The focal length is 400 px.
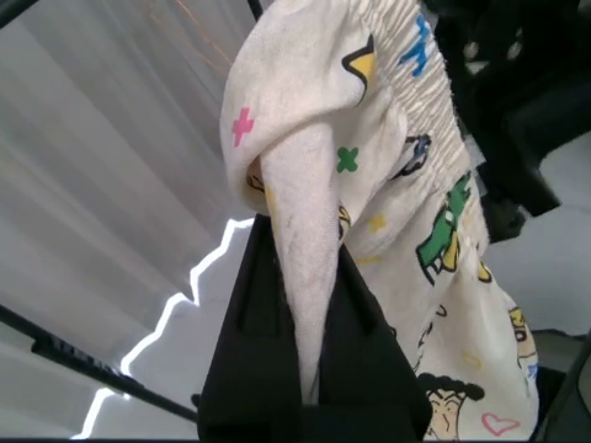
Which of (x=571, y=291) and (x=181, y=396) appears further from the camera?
(x=181, y=396)

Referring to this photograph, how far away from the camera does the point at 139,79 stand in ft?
3.810

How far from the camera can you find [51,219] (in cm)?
109.2

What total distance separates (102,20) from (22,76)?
0.263 m

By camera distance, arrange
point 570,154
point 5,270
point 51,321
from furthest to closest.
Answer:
point 570,154
point 51,321
point 5,270

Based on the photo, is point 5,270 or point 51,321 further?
point 51,321

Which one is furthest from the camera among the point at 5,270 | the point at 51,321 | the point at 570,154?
the point at 570,154

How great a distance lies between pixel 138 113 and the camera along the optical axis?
1194mm

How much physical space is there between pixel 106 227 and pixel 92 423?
69.6 centimetres

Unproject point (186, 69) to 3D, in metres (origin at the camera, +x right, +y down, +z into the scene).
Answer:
(-0.357, -0.495, 1.274)

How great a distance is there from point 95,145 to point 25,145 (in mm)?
189

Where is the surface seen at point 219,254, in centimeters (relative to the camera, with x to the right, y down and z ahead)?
(-31.0, 13.4, 159.8)

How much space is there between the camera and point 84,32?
1001 millimetres

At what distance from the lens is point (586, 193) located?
1.268m

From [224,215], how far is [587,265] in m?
1.177

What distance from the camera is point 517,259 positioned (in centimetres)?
121.3

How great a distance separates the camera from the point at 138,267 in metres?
1.374

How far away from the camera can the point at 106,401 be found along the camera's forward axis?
4.411 feet

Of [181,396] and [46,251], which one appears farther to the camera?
[181,396]

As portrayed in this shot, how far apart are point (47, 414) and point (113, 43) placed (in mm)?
1217

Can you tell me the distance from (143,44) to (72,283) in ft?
2.527

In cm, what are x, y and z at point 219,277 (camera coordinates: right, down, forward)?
(-29.7, 21.9, 152.8)

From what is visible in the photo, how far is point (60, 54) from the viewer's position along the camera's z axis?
0.975m
